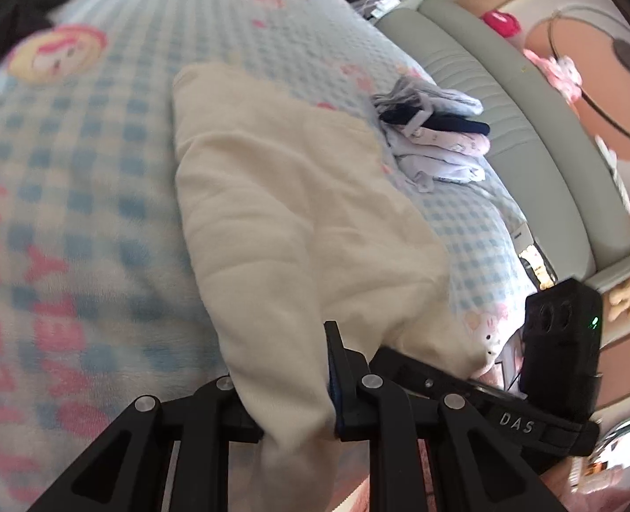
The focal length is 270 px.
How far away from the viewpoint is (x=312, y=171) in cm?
17.5

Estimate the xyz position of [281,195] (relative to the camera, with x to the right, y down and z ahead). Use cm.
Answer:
(-1.8, -3.4, 14.8)

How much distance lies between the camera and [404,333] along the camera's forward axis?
15.7 centimetres

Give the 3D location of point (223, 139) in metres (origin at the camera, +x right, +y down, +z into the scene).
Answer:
(-0.048, -0.063, 0.130)

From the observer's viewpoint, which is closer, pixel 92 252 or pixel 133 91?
pixel 92 252

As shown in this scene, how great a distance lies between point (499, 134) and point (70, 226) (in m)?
0.990

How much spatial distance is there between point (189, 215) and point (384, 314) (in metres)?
0.115

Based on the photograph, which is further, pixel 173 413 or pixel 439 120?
pixel 439 120

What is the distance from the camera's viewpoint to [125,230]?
11.1 centimetres

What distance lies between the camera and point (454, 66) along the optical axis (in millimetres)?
755

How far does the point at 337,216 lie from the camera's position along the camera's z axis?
0.577ft

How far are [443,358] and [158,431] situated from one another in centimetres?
16.8

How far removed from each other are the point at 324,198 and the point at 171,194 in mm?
96

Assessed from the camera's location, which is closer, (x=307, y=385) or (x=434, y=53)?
(x=307, y=385)

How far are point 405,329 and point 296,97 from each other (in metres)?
0.280

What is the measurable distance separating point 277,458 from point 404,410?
0.044 m

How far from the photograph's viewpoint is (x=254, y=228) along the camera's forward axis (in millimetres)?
110

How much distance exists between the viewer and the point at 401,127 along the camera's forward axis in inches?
16.37

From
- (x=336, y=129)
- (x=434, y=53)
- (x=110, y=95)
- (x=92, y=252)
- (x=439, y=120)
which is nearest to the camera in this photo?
(x=92, y=252)

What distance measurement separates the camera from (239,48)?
0.256m

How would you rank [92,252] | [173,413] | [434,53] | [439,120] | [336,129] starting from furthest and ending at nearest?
[434,53] > [439,120] > [336,129] > [92,252] > [173,413]

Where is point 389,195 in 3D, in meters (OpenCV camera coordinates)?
(0.061, -0.050, 0.213)

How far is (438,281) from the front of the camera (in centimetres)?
17.5
